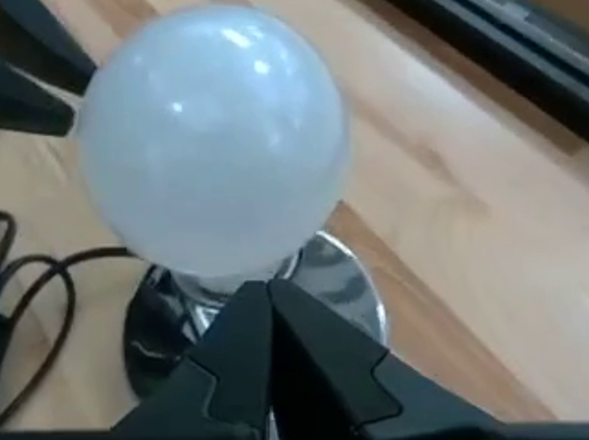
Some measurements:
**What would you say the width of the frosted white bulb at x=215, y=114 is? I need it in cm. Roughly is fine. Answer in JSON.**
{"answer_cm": 6}

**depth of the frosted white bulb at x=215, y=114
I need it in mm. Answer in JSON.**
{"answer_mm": 120}

